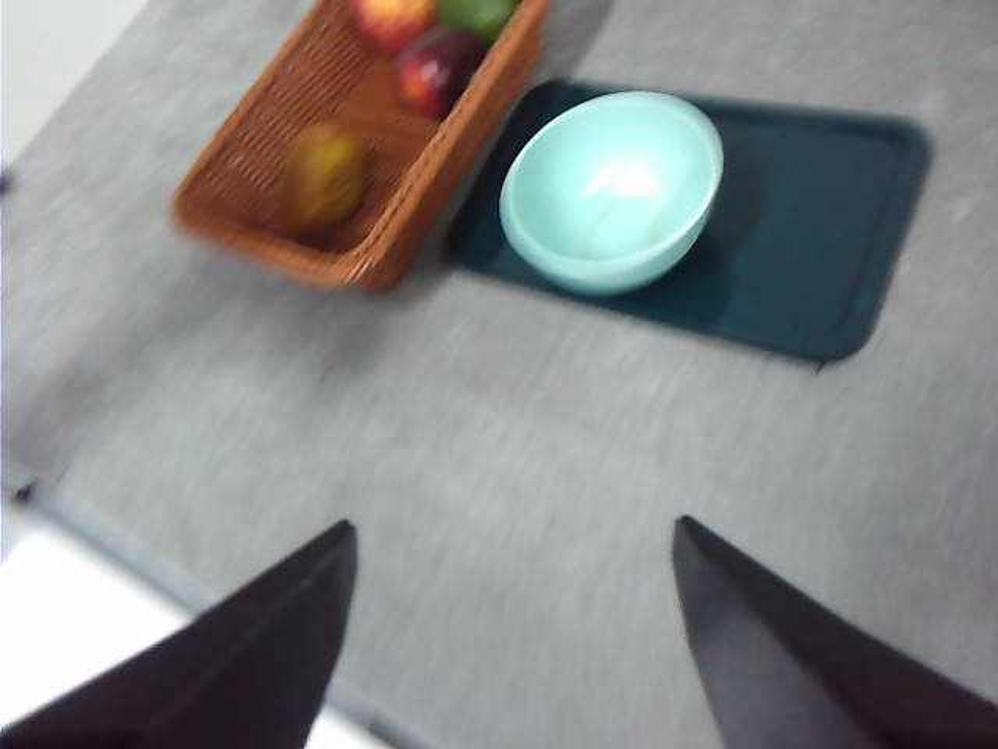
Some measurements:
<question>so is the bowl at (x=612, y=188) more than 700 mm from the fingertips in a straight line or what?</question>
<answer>no</answer>
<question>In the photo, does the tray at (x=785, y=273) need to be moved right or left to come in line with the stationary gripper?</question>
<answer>left</answer>
